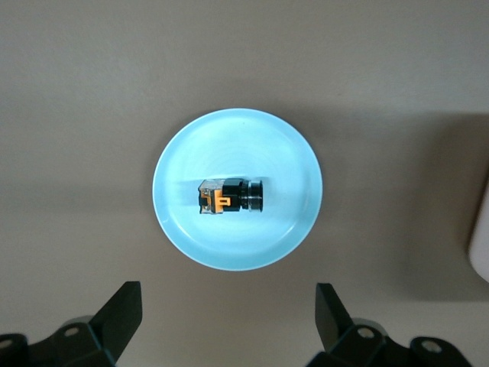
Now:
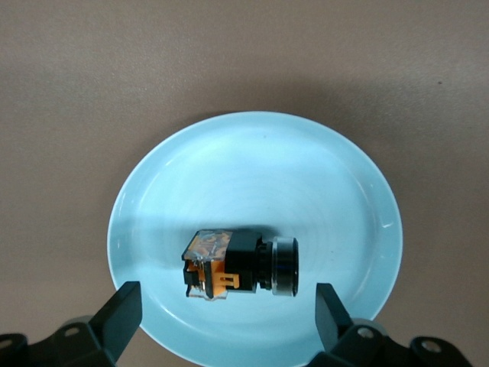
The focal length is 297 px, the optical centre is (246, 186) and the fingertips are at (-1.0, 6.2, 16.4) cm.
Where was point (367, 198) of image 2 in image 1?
[302, 160]
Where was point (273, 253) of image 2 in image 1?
[248, 188]
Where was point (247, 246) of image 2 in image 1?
[234, 183]
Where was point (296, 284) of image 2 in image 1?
[261, 204]
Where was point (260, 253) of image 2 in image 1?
[241, 188]
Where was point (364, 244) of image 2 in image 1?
[303, 188]
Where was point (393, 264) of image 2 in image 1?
[318, 198]
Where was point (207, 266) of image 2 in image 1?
[212, 193]
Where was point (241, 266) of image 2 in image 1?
[231, 193]
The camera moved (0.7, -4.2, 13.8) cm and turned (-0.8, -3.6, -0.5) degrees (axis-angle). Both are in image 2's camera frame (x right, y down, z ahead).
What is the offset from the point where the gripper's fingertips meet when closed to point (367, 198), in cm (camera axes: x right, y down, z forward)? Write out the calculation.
In image 1: (302, 160)
Lens distortion: small
Corrected for the turn = (302, 160) rotated by (0.8, 3.6, 0.5) degrees = (322, 156)
Shift in x = 322 - 367 = -45 px
Pixels from centre = 322 - 246 = 76 px
Depth = (focal length * move right - pixels from centre * move ahead) / shift = (297 * 0.7 - 76 * 13.8) / (-45) = (207.9 - 1048.8) / (-45) = -840.9 / (-45) = 18.7 cm
Right of the camera = (x - centre x) * depth / focal length = (367 - 246) * 18.7 / 297 = 7.6 cm
Down from the camera = (y - centre y) * depth / focal length = (198 - 186) * 18.7 / 297 = 0.8 cm
Offset = (right, down, depth) - fingertips = (7.6, 0.8, 18.7) - (-1.0, 6.2, 16.4) = (8.6, -5.4, 2.3) cm
Between the fingers? no
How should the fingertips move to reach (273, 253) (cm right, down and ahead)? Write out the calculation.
In image 1: (248, 188)
Lens distortion: small
Corrected for the turn = (248, 188) rotated by (0.8, 3.6, 0.5) degrees = (267, 184)
Shift in y = 184 - 253 = -69 px
Pixels from centre = 184 - 186 = -2 px
Depth = (focal length * move down - pixels from centre * move ahead) / shift = (297 * (-4.2) - (-2) * 13.8) / (-69) = (-1247.4 - (-27.6)) / (-69) = -1219.8 / (-69) = 17.7 cm
Right of the camera = (x - centre x) * depth / focal length = (273 - 246) * 17.7 / 297 = 1.6 cm
Down from the camera = (y - centre y) * depth / focal length = (253 - 186) * 17.7 / 297 = 4.0 cm
Offset = (right, down, depth) - fingertips = (1.6, 4.0, 17.7) - (-1.0, 6.2, 16.4) = (2.6, -2.2, 1.3) cm
Between the fingers? no
